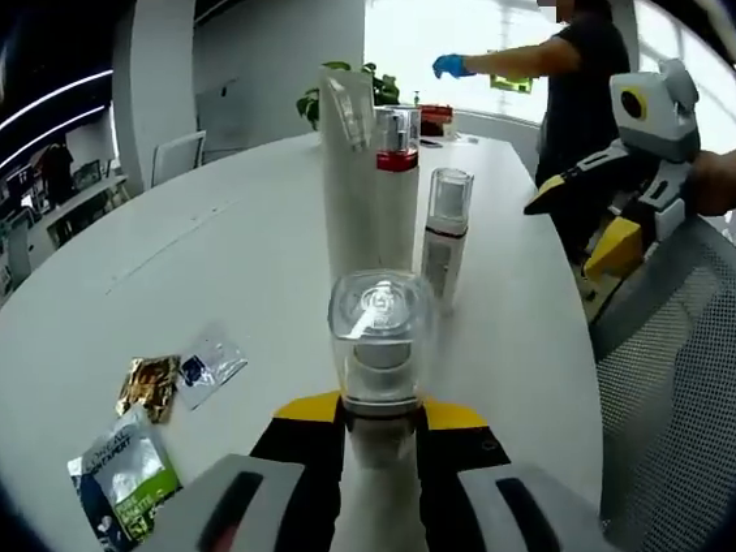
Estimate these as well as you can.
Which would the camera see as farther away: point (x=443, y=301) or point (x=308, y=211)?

point (x=308, y=211)

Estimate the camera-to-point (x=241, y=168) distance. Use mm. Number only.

759

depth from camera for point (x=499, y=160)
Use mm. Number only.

863

